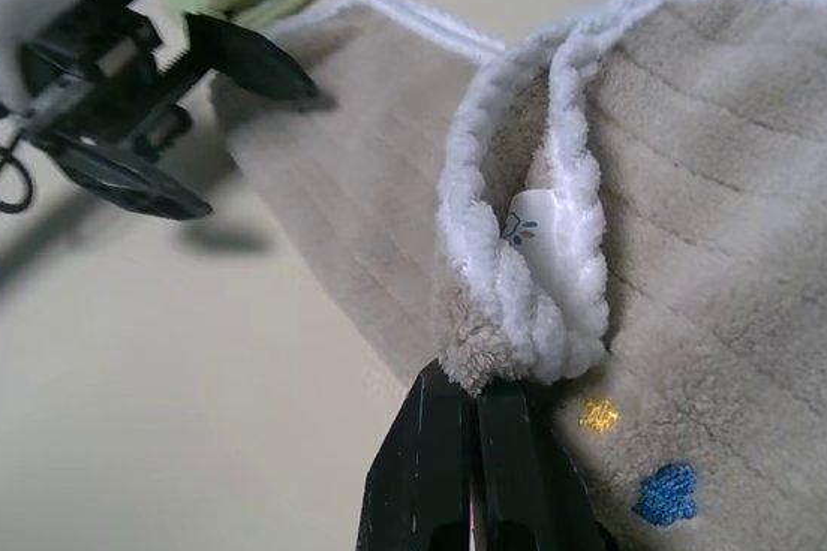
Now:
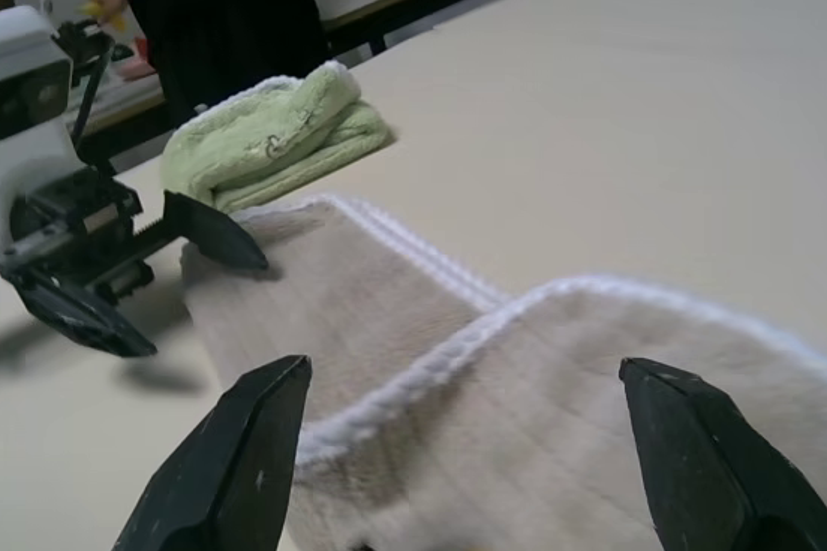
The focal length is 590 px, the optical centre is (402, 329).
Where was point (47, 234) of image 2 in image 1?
[63, 85]
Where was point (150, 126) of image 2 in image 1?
out of view
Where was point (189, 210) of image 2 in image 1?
[217, 33]
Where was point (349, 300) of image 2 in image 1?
[411, 117]
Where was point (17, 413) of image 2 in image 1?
[89, 290]
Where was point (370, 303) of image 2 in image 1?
[437, 117]
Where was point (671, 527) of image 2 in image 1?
on the gripper
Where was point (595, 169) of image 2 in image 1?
out of view
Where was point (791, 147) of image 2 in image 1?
out of view
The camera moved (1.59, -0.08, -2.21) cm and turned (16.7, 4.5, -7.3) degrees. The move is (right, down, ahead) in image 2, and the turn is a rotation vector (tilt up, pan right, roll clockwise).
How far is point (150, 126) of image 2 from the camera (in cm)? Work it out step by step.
Same point in image 1: out of view, so can't triangulate
Depth by eye: about 92.9 cm
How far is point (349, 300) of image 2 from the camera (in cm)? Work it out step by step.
Same point in image 1: (411, 117)
Lens distortion: small
Corrected for the turn = (411, 117) rotated by (-16.7, -4.5, 7.3) degrees = (380, 297)
Disparity in x = 380 - 349 = 31 px
Pixels from centre = 380 - 402 = -22 px
Depth = (focal length * move right - pixels from centre * move ahead) / disparity = (590 * 1.59 - (-22) * (-2.21)) / 31 = (938.1 - 48.62) / 31 = 889.48 / 31 = 28.7 cm
